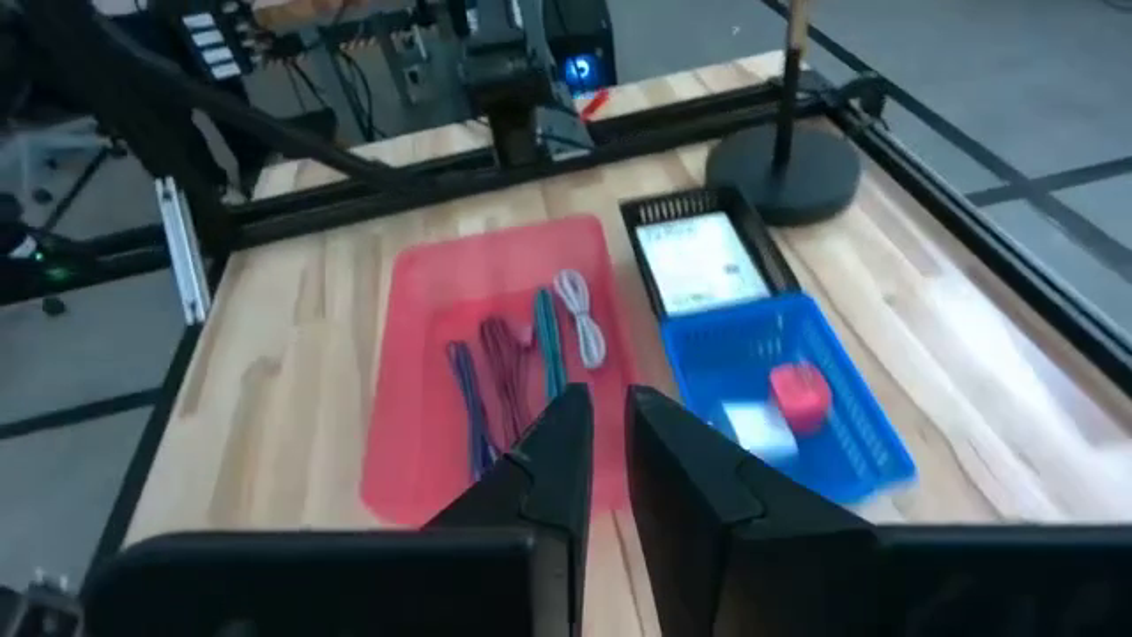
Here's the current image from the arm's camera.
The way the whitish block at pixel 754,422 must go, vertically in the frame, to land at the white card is up.
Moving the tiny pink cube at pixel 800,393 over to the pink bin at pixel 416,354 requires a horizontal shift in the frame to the left.
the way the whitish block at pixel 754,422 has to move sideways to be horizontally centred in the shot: left.
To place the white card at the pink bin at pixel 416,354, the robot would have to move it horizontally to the left in the image.
